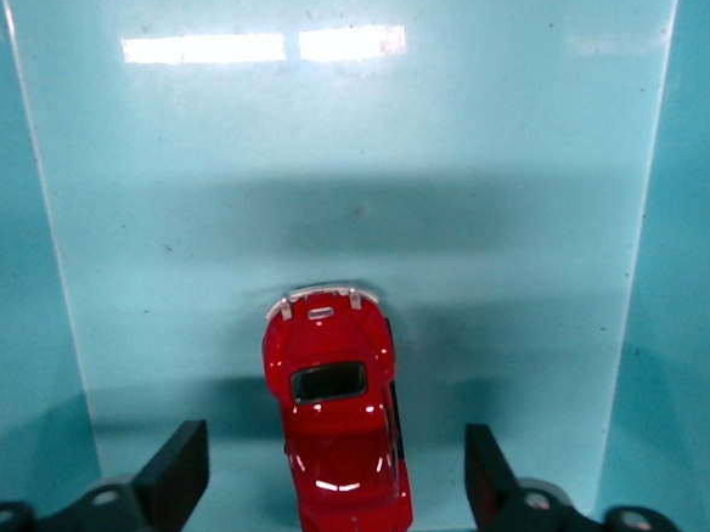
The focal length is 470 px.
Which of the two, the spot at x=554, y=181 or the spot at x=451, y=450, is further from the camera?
the spot at x=451, y=450

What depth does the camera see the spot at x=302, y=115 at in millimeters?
160 millimeters

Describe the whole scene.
A red toy car with a silver bumper sits on the floor of a light blue bin, seen from above. Two dark gripper fingers reach in from the bottom of the view, one on each side of the car. Bright light reflects off the bin's shiny surface near the top.

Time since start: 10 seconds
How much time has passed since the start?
10 seconds

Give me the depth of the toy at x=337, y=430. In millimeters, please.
156 millimeters

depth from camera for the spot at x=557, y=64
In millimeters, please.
158 millimeters

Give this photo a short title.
Red toy car in blue bin

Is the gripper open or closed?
The gripper is open.

